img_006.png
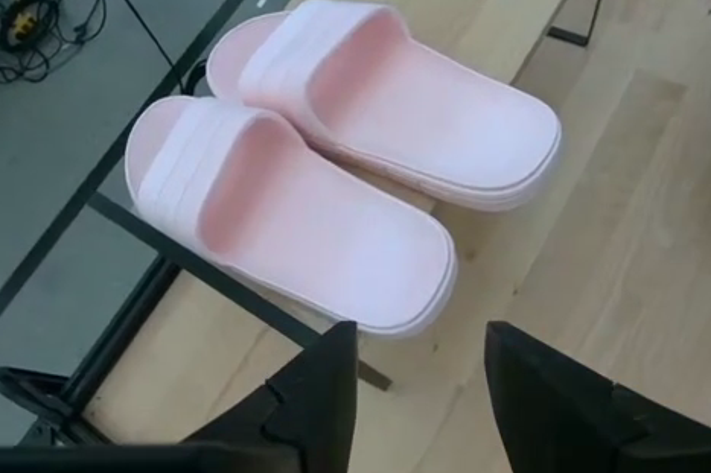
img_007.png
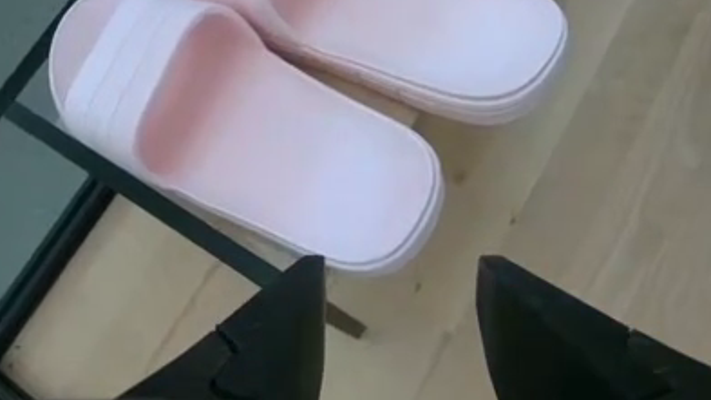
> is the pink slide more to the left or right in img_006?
left
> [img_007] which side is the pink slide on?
left
